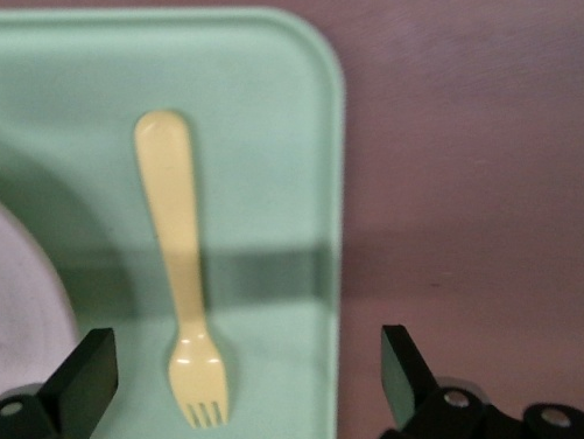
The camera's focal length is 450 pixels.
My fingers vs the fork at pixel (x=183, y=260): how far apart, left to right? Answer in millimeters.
32 mm left.

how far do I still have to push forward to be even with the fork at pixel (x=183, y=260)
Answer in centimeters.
4.0 cm.

